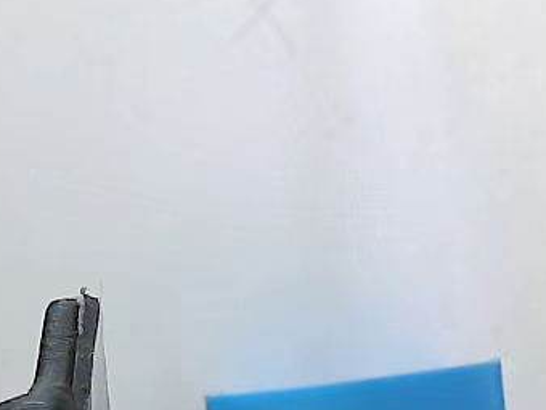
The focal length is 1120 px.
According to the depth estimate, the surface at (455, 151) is 24.5 cm from the camera.
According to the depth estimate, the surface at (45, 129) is 24.1 cm from the camera.
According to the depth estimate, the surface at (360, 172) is 24.3 cm from the camera.
